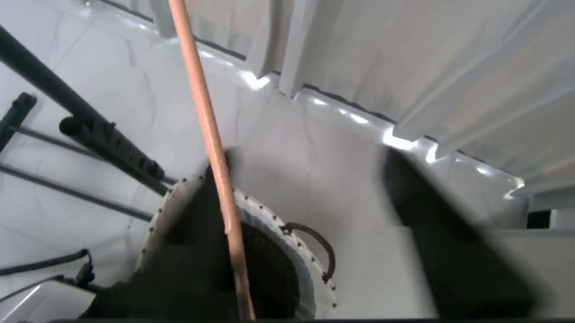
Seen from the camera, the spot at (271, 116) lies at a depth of 1.18 meters.
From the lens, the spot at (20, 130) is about 1.03 meters away.
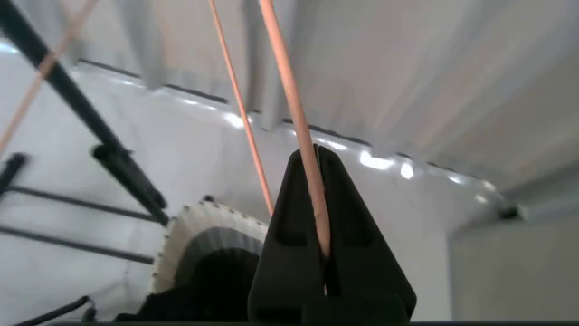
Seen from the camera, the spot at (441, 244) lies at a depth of 1.21 meters.
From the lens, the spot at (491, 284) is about 0.99 meters away.
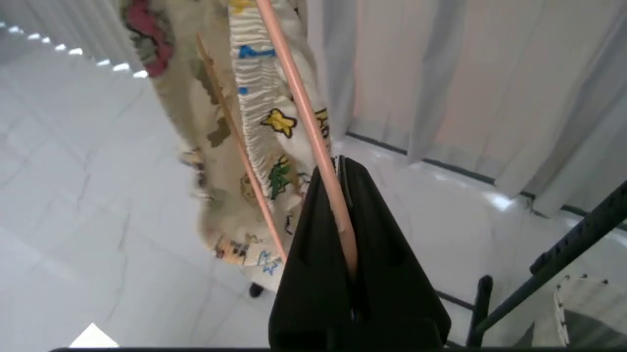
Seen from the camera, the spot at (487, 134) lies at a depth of 1.26 meters.
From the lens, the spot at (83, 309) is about 1.11 meters away.
